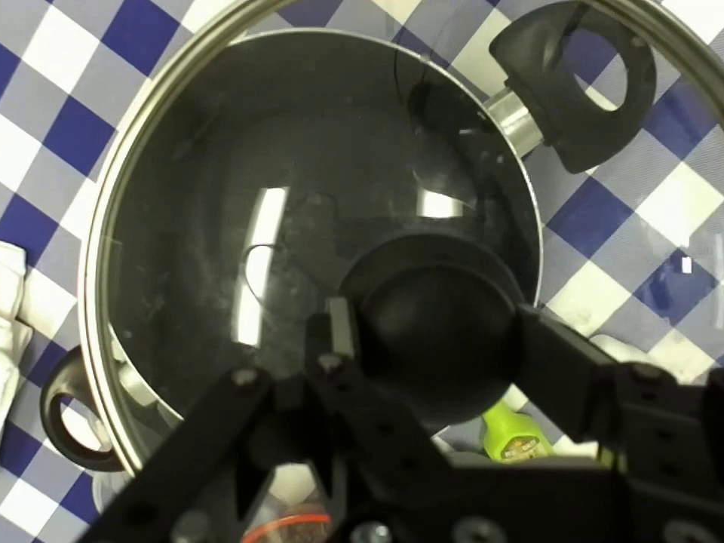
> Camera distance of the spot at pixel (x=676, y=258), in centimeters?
39.8 cm
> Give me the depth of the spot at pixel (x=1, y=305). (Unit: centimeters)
41.1 cm
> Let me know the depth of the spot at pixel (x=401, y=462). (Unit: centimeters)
9.0 cm
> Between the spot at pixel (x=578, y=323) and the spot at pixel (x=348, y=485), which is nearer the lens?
the spot at pixel (x=348, y=485)
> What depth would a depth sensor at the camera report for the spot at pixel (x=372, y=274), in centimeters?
16.1 cm
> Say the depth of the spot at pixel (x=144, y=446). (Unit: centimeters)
20.1 cm
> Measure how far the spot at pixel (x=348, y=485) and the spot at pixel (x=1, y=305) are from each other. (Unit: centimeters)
41.3 cm
